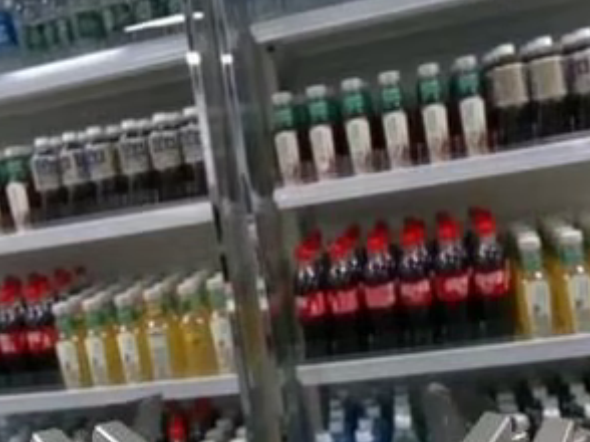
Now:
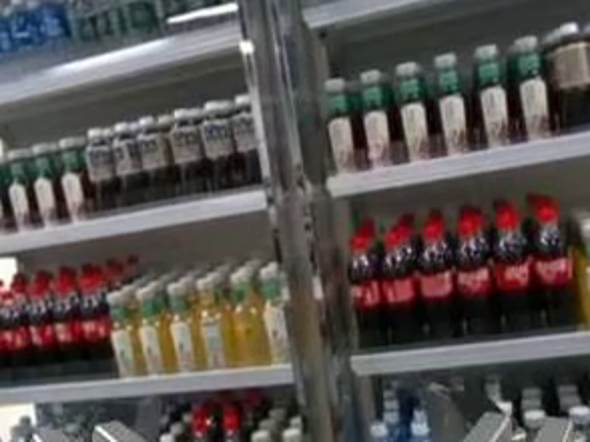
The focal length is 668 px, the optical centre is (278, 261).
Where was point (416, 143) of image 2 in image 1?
[360, 157]
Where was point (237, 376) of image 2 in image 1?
[183, 387]
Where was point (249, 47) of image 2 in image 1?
[196, 59]
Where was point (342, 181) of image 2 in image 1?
[288, 193]
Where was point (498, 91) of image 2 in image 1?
[439, 108]
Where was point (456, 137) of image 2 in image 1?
[399, 152]
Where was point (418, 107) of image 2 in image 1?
[362, 122]
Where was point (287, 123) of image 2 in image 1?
[234, 135]
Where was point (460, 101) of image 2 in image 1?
[403, 117]
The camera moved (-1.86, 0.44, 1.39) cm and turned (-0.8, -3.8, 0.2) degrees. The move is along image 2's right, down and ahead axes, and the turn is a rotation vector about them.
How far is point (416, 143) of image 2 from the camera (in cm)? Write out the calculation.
In image 1: (360, 157)
Lens distortion: small
Without the rotation = (360, 157) rotated by (0.8, 3.8, -0.2) degrees = (405, 146)
Disparity in x = 405 - 416 = -11 px
Pixels from centre = 405 - 278 = 127 px
Depth = (focal length · move right - pixels from centre · move ahead) / disparity = (668 · (-1.86) - 127 · 1.39) / (-11) = (-1242.48 - 176.53) / (-11) = -1419.01 / (-11) = 129.0 cm
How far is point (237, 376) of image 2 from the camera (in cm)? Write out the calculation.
In image 1: (183, 387)
Lens distortion: small
Without the rotation = (183, 387) rotated by (0.8, 3.8, -0.2) degrees = (228, 377)
Disparity in x = 228 - 237 = -9 px, too small to triangulate
Estimated depth ≈ 138.1 cm
